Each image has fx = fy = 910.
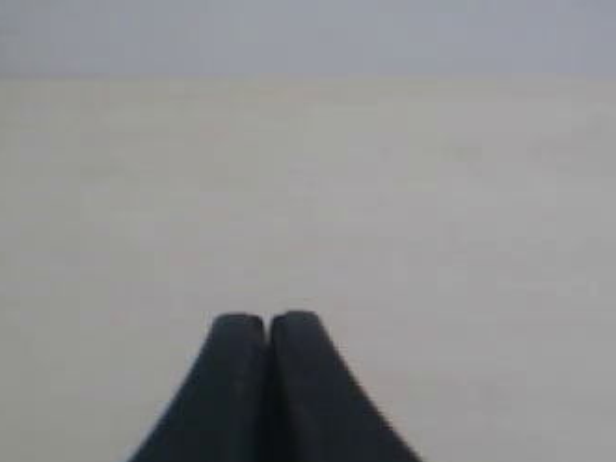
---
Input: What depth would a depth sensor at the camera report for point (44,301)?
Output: Looking through the camera, point (44,301) is about 45.1 centimetres away.
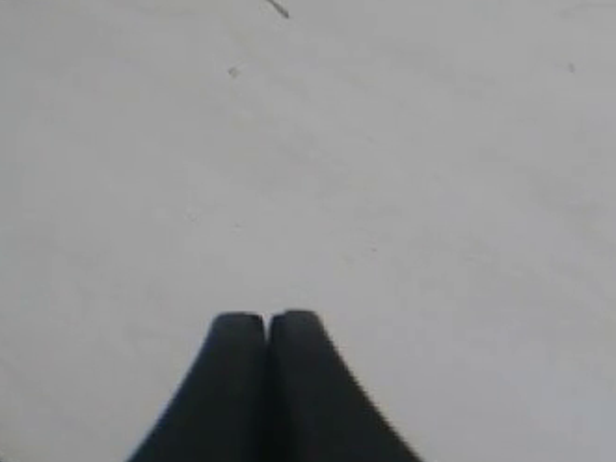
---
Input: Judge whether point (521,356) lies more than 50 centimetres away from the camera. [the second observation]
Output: no
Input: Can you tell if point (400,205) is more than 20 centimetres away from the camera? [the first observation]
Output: yes
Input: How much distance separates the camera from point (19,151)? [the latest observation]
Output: Point (19,151) is at a depth of 39.6 centimetres.
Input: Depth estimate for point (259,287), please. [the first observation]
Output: Along the camera's viewing axis, point (259,287) is 46.9 centimetres out.
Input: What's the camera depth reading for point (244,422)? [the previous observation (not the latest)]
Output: In camera coordinates, point (244,422) has a depth of 9.0 centimetres.
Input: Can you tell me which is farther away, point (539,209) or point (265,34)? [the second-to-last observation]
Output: Of the two, point (539,209) and point (265,34), the farther is point (265,34).
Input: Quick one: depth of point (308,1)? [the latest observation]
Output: Relative to the camera, point (308,1) sits at a depth of 36.8 centimetres.
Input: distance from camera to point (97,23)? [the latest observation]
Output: Seen from the camera, point (97,23) lies at a depth of 39.1 centimetres.
